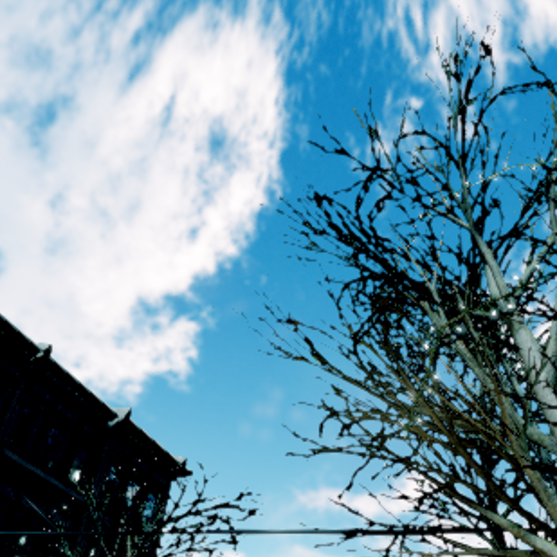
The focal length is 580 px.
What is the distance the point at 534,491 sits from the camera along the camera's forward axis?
13.4 feet

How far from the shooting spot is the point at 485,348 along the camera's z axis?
156 inches

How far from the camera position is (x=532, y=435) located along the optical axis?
184 inches

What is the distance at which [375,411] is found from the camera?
203 inches

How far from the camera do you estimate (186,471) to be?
90.9ft

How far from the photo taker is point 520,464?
4110mm

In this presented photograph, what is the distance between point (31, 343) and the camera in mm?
20239
